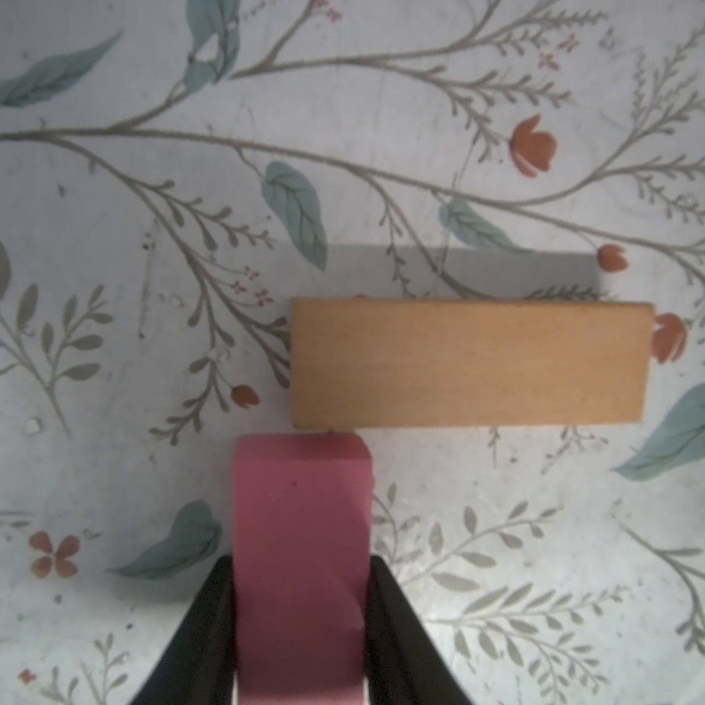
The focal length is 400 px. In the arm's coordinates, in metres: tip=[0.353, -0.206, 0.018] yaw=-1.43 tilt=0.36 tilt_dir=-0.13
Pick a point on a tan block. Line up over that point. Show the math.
Tan block: pixel (469, 363)
Going straight down, the gripper lands at: (298, 575)
Gap right in the picture: about 0.033 m
Gap up in the picture: about 0.050 m
Picture right, in the arm's axes = (cos(yaw), sin(yaw)) = (cos(-1.43), sin(-1.43)) = (0.140, -0.990)
Picture up, in the arm's axes = (-sin(yaw), cos(yaw)) = (0.990, 0.140)
Move = gap right * picture right + gap up * picture up = 0.033 * (0.140, -0.990) + 0.050 * (0.990, 0.140) = (0.054, -0.026) m
Target = tip + move = (0.353, -0.206) + (0.054, -0.026) = (0.407, -0.232) m
Distance to move = sqrt(0.054^2 + (-0.026)^2) = 0.060 m
Lined up before moving (within 0.02 m)? 0.060 >= 0.02, so no
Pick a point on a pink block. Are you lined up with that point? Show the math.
Pink block: pixel (298, 507)
Going straight down, the gripper lands at: (298, 575)
Gap right in the picture: about -0.001 m
Gap up in the picture: about 0.023 m
Picture right, in the arm's axes = (cos(yaw), sin(yaw)) = (cos(-1.43), sin(-1.43)) = (0.140, -0.990)
Picture up, in the arm's axes = (-sin(yaw), cos(yaw)) = (0.990, 0.140)
Move = gap right * picture right + gap up * picture up = -0.001 * (0.140, -0.990) + 0.023 * (0.990, 0.140) = (0.023, 0.004) m
Target = tip + move = (0.353, -0.206) + (0.023, 0.004) = (0.376, -0.202) m
Distance to move = sqrt(0.023^2 + 0.004^2) = 0.023 m
Lined up (within 0.02 m)? 0.023 >= 0.02, so no
